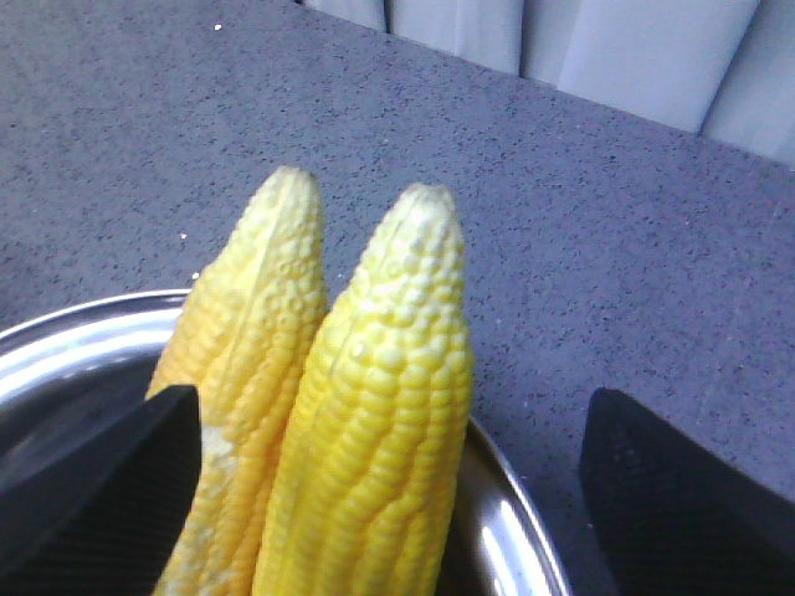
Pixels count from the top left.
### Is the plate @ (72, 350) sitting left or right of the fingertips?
left

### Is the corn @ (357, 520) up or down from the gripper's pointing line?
down

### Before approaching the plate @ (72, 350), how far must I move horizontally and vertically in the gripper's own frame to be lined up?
left: 11.5 centimetres / down: 3.3 centimetres

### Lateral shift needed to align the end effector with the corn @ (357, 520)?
left: 1.0 centimetres

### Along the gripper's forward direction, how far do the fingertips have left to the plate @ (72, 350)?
approximately 9.9 centimetres

